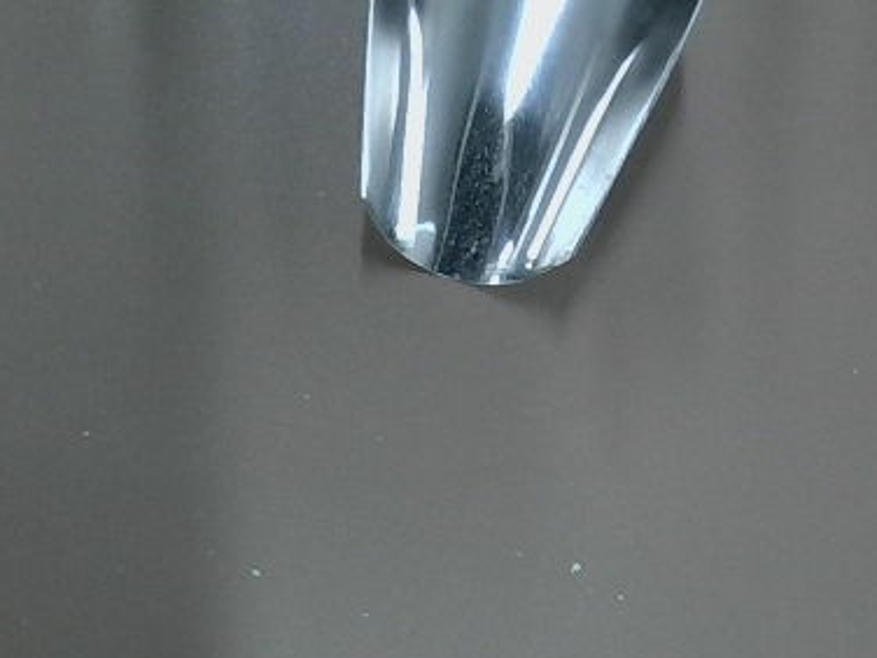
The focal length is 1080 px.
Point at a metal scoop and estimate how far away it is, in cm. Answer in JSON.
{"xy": [532, 96], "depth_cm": 32.3}
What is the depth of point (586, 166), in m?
0.33
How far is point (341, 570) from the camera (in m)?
0.35
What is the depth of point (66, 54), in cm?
33.7
